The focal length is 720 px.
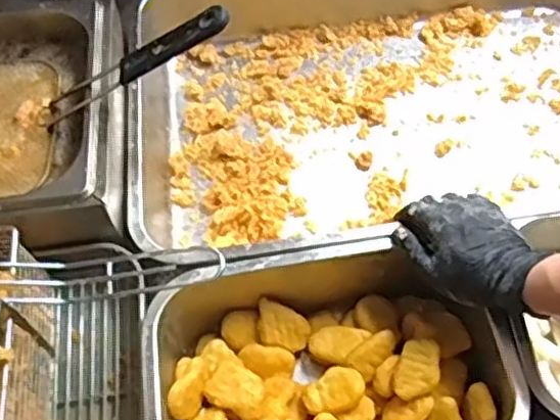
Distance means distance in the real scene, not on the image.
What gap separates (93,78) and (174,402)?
322 mm

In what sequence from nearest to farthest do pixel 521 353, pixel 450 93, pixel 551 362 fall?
1. pixel 521 353
2. pixel 551 362
3. pixel 450 93

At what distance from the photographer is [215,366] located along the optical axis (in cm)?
67.8

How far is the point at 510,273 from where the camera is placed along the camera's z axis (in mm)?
594

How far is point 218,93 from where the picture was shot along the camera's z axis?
907 mm

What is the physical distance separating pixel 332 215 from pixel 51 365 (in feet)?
1.055

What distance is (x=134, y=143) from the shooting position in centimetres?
75.4

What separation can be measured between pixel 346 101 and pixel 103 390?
0.435 metres

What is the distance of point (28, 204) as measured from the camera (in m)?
0.662

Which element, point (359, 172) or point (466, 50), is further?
point (466, 50)

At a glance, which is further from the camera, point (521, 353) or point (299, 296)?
point (299, 296)

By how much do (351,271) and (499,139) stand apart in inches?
11.07

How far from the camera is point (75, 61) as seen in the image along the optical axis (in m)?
0.800

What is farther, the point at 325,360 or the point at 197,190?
the point at 197,190

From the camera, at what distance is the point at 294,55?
3.049 feet

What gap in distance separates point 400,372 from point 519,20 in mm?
539

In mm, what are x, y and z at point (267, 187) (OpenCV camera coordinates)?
(-14, -26, 820)

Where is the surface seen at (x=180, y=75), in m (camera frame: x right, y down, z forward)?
(-0.127, -0.173, 0.930)

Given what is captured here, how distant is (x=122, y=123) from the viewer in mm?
760

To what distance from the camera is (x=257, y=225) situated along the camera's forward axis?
2.575 feet

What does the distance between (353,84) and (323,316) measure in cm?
31.3

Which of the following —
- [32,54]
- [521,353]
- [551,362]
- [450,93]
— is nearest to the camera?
[521,353]

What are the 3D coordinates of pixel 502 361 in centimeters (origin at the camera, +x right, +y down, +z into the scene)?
(19.0, 12.9, 60.9)
